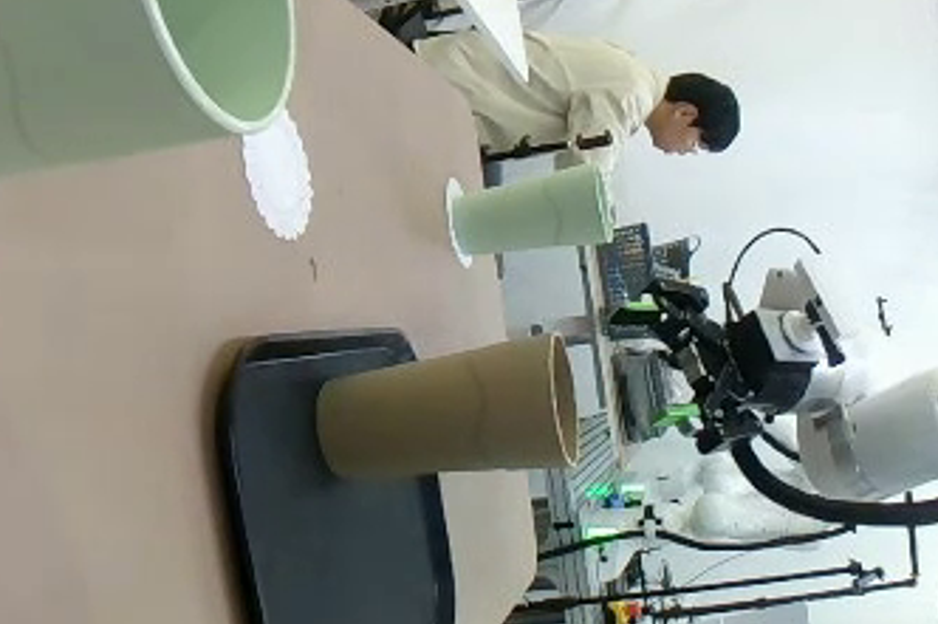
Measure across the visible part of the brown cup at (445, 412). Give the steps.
Physical size ~ 6.9 cm
Endpoints: (437, 359), (455, 470)
Apparent size = sqrt((455 - 437)**2 + (470 - 359)**2) = 112 px
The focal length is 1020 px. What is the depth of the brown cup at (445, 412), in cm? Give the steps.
Depth = focal length * physical size / apparent size = 1020 * 6.9 / 112 = 62.8 cm
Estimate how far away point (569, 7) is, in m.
3.444
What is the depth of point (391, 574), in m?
0.744
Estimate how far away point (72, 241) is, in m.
0.411
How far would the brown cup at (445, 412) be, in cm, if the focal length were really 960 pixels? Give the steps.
Depth = focal length * physical size / apparent size = 960 * 6.9 / 112 = 59.1 cm
